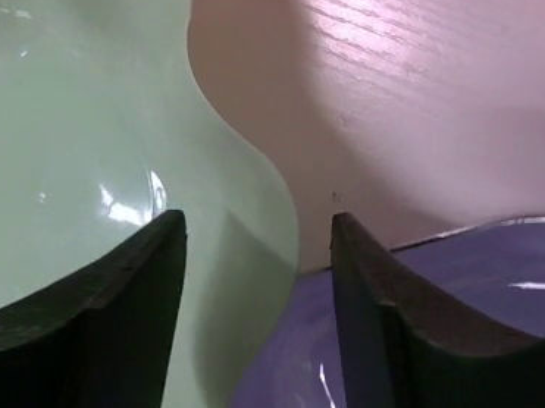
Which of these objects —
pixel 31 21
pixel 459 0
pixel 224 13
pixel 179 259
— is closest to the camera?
pixel 179 259

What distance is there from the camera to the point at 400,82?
171mm

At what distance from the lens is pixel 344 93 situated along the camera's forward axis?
177 mm

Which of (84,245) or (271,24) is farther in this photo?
(84,245)

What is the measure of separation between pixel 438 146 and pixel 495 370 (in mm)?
136

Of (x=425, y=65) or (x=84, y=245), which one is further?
(x=84, y=245)

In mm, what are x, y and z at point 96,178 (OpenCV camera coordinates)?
(-64, -10, 211)

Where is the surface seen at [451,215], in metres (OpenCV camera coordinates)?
(0.054, 0.003, 0.174)

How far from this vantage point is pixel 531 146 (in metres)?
0.163

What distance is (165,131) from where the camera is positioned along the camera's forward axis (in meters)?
0.194

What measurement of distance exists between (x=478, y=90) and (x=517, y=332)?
107 mm

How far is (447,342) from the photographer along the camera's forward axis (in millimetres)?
68

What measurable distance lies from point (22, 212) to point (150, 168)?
0.197 ft

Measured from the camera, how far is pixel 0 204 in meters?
0.227

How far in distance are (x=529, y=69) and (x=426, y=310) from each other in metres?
0.105

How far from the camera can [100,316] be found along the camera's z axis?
0.083m

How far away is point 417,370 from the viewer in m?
0.053

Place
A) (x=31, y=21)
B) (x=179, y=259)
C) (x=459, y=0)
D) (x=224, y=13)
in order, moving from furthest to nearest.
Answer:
1. (x=31, y=21)
2. (x=224, y=13)
3. (x=459, y=0)
4. (x=179, y=259)

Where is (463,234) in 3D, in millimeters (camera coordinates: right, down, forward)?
(52, 8, 156)

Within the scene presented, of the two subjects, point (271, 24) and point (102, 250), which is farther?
point (102, 250)

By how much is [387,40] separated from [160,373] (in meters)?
0.112

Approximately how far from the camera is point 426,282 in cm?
9.7

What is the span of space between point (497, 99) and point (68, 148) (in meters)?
0.149
